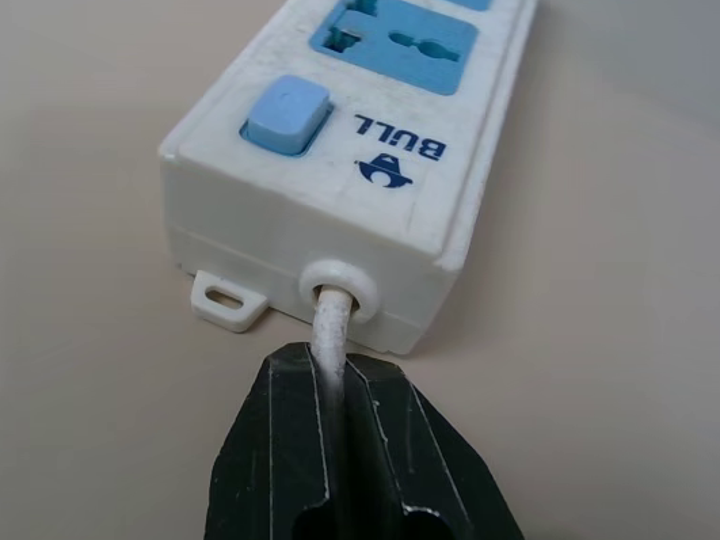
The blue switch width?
1.3 cm.
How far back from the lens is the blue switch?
10.0 cm.
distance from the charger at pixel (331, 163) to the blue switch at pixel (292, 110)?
1.3 cm.
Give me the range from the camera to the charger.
10.0 cm.
